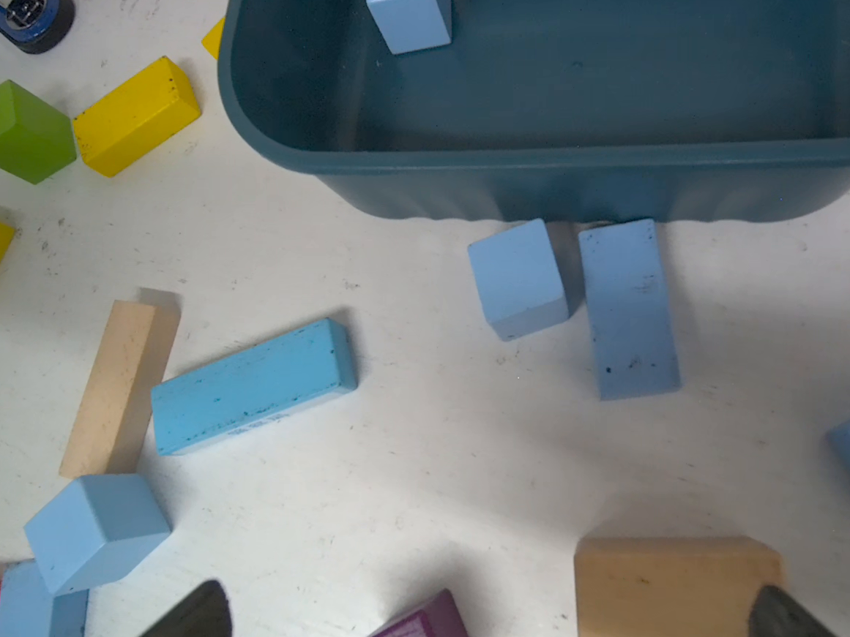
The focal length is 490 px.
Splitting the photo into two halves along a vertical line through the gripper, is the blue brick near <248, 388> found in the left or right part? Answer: left
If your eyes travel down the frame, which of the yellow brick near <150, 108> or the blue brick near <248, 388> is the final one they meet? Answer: the blue brick
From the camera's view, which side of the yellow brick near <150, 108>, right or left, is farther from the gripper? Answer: left
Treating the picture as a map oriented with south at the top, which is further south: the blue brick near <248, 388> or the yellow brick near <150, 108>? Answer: the yellow brick
